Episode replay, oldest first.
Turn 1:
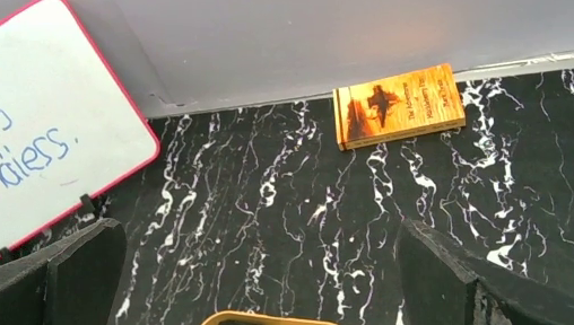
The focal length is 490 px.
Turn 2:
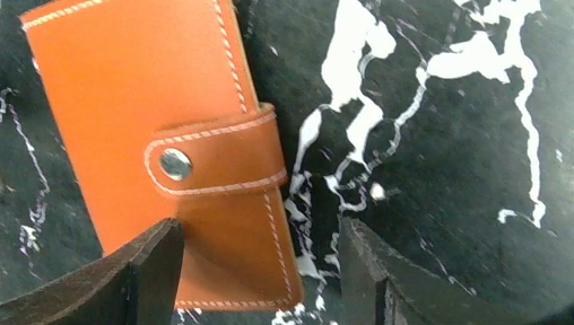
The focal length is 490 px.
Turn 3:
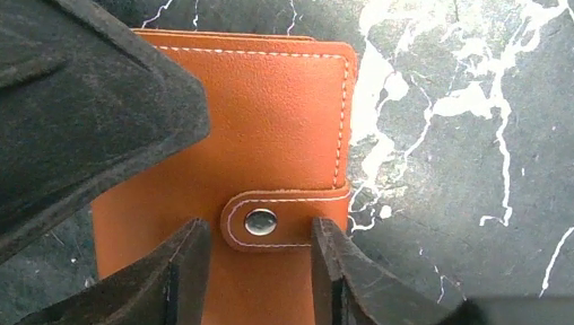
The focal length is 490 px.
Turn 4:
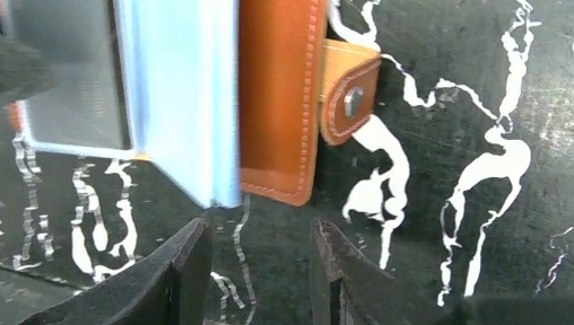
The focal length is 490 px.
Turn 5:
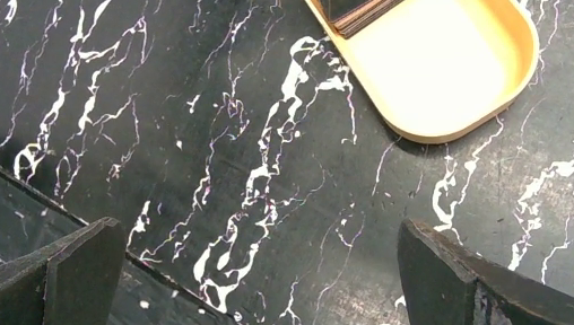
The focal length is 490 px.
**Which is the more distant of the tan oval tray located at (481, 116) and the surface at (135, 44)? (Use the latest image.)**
surface at (135, 44)

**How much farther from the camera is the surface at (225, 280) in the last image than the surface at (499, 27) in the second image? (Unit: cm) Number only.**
24.9

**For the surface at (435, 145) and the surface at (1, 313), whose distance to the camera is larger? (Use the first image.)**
surface at (435, 145)

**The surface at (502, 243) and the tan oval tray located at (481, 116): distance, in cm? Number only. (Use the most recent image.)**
8.7

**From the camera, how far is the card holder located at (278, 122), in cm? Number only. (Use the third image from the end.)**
14.0

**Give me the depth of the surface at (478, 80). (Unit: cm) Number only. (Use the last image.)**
32.7

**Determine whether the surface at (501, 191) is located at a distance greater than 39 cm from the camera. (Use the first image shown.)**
yes

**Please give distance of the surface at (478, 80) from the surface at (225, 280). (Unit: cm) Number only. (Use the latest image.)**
22.9

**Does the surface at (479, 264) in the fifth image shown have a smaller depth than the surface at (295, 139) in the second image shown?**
yes

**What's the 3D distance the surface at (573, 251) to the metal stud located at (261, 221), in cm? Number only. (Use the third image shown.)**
11.6

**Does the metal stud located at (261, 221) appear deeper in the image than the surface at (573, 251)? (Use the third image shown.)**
no

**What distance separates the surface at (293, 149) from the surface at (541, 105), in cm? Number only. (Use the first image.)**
34.6

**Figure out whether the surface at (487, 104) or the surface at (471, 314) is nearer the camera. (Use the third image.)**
surface at (471, 314)

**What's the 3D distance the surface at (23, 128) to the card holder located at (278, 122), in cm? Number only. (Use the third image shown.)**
7.4

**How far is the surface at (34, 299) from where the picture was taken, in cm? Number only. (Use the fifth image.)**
9.3

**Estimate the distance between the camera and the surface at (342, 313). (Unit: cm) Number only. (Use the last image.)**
33.9

